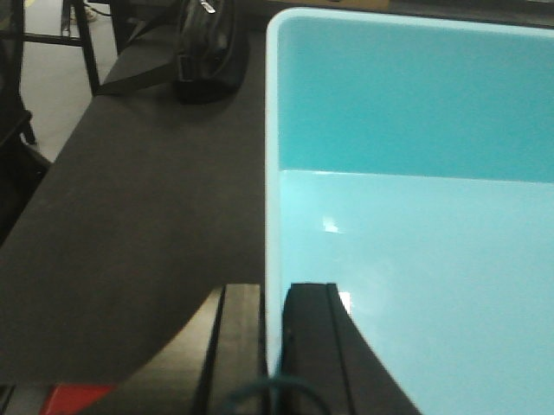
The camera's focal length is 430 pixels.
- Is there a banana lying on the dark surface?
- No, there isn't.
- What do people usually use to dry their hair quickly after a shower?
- A hair dryer.
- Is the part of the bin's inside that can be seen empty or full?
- The part of the bin that can be seen is empty.
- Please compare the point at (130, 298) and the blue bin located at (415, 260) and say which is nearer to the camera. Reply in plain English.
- In the depth comparison of the point at (130, 298) and the blue bin located at (415, 260), the closer one is the blue bin located at (415, 260).
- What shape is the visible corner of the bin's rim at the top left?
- The corner of the rim is rounded.
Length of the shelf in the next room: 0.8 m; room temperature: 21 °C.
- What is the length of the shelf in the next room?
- The shelf in the next room is 0.8 m long.
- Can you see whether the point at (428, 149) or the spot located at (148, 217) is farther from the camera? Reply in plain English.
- Between the point at (428, 149) and the spot located at (148, 217), the object deeper in the scene is the spot located at (148, 217).
